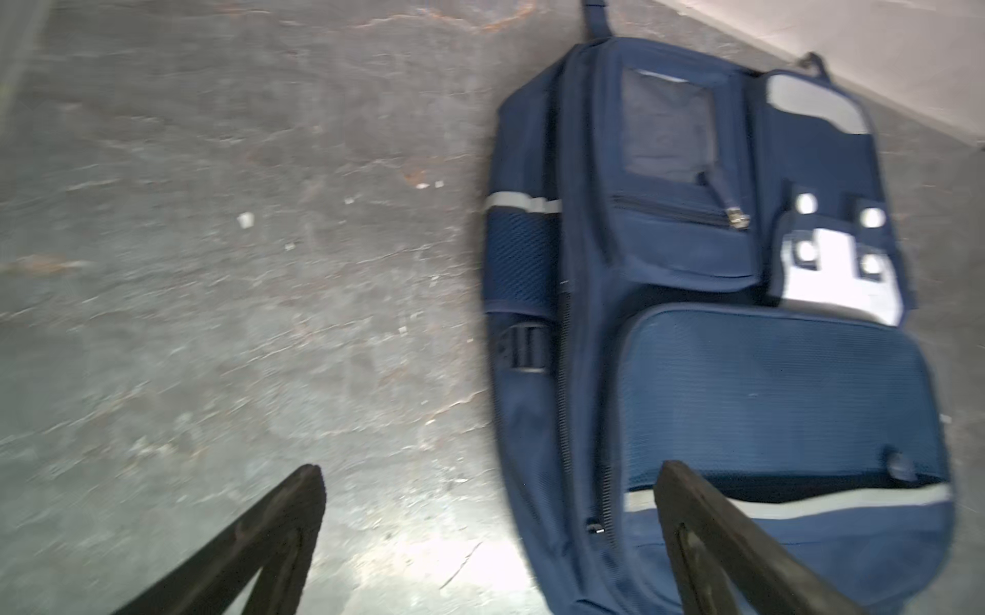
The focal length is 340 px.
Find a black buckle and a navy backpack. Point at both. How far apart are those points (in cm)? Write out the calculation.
Black buckle: pixel (525, 342), depth ≈ 23.8 cm
Navy backpack: pixel (695, 291), depth ≈ 22.1 cm
Gap across the image ≈ 11.3 cm
Depth gap = 23.8 - 22.1 = 1.7 cm
Straight-line distance = sqrt(gap across the image^2 + depth gap^2) = sqrt(11.3^2 + 1.7^2) = 11.4 cm
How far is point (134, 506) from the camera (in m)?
0.213
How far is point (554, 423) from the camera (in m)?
0.234
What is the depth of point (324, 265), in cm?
25.8
